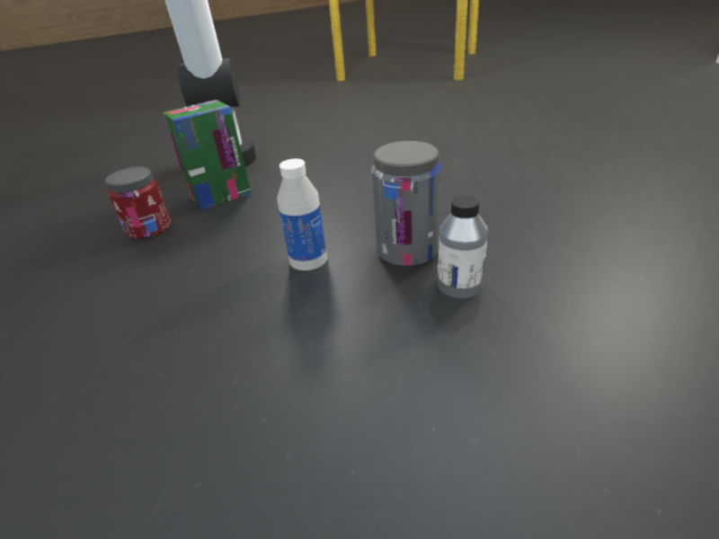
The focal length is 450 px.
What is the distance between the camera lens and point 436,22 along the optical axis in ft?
7.755

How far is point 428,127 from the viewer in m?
1.039

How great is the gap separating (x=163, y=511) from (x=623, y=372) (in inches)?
16.65

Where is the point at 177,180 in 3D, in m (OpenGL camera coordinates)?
(-0.362, 0.178, -0.897)

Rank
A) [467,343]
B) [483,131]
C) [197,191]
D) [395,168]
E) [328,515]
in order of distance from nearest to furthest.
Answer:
[328,515] < [467,343] < [395,168] < [197,191] < [483,131]

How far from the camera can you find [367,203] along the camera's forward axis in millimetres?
753

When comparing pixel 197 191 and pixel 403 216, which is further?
pixel 197 191

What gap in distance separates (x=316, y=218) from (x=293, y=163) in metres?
0.074

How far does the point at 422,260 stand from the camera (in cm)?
58.9

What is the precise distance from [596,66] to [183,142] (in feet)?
4.125

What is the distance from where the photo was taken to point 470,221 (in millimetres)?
489

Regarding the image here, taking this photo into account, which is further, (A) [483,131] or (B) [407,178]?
(A) [483,131]

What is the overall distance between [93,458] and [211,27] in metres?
0.712

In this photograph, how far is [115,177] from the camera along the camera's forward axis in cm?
67.7

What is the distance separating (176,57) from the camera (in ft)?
6.870

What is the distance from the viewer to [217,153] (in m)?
0.750

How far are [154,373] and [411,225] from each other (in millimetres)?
334

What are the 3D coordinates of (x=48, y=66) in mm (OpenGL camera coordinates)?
(-1476, 963, -2144)

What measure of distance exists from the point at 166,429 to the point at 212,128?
1.612ft

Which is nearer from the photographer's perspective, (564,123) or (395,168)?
(395,168)

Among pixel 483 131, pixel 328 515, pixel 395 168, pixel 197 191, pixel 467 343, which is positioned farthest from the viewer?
pixel 483 131

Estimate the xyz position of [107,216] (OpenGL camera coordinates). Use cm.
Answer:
(-44.0, 9.2, -78.7)

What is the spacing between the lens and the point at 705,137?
86.7 cm
